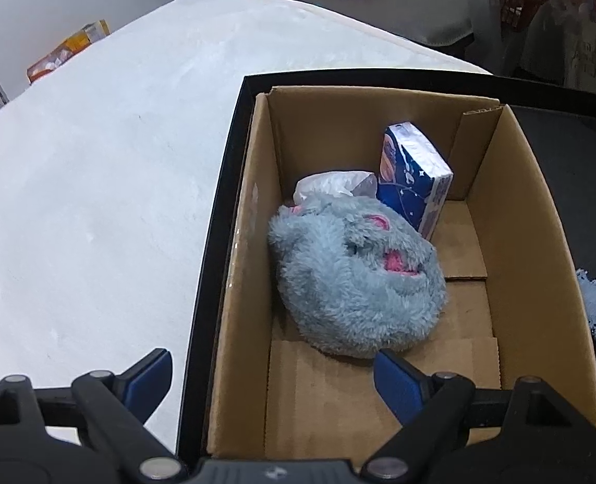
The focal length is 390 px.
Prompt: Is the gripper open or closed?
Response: Open, with its jaws apart

Prompt: How far is the point at x=554, y=435 from me, looking through this camera?
Response: around 5.9cm

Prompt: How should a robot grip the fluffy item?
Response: Gently, squeezing the soft body between both fingers

Prompt: distance camera the grey plush @ x=357, y=279
Response: around 18.1cm

Prompt: Determine the distance from the cardboard box @ x=534, y=248 to the grey plush @ x=357, y=279.
Response: around 10.0cm

Prompt: Could you estimate how far the cardboard box @ x=534, y=248 is from the camera?
Response: around 18.0cm

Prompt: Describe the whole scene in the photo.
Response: A two-fingered gripper with blue pads is held over an open brown cardboard box that holds a fluffy grey item with pink details, a blue and white packet, and something whitish and crumpled. The box sits inside a black-edged container or frame, next to a large white surface. An orange packet lies at the far edge of that surface.

